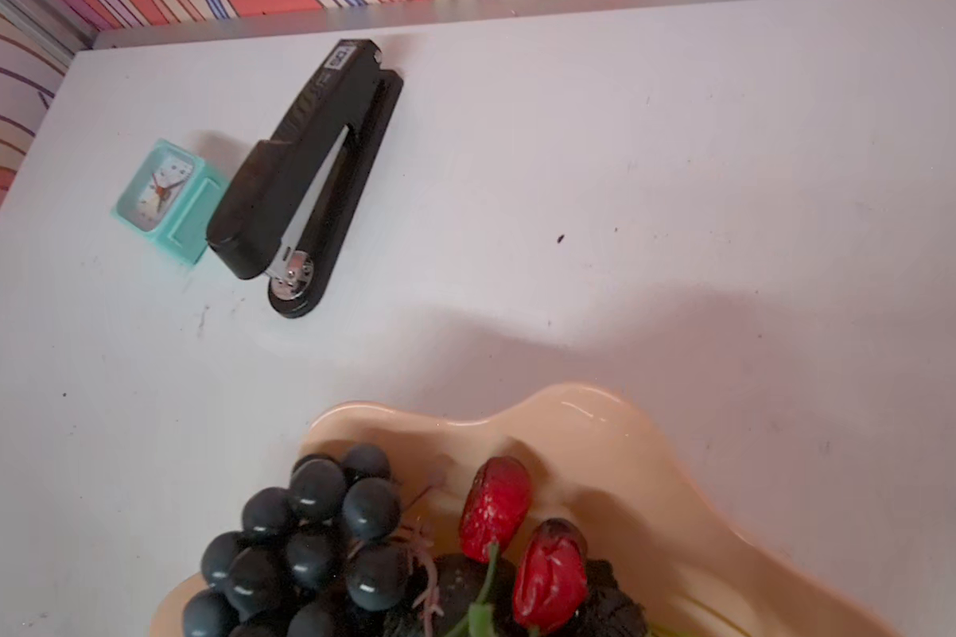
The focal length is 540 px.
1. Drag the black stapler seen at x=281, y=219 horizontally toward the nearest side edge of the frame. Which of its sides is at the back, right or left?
right
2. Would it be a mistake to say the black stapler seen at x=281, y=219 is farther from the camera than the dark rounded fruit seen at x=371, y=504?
no
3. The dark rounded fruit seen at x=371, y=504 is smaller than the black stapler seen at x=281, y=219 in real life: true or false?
true
